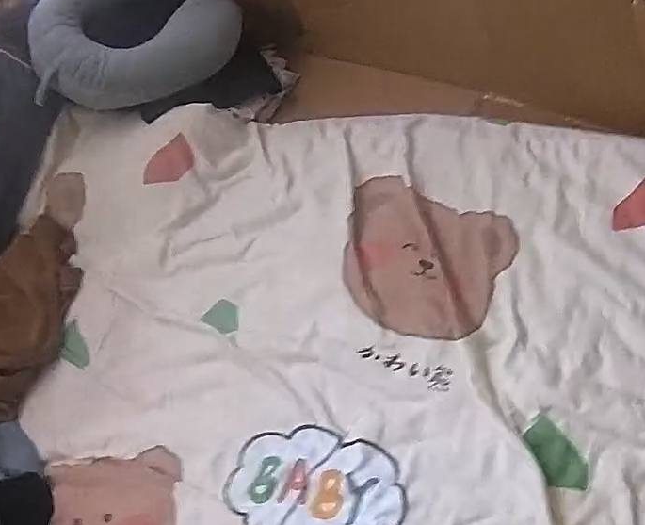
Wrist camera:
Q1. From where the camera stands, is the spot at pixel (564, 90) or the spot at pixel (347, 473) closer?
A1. spot at pixel (347, 473)

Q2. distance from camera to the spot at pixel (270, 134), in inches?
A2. 34.0

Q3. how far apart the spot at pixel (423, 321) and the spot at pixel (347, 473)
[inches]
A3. 6.3

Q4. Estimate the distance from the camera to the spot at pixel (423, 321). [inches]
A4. 25.5

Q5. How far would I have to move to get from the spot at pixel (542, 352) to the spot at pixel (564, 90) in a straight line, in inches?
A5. 12.7

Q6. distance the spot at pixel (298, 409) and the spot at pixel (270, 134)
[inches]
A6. 14.7

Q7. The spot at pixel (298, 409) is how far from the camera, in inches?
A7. 25.2

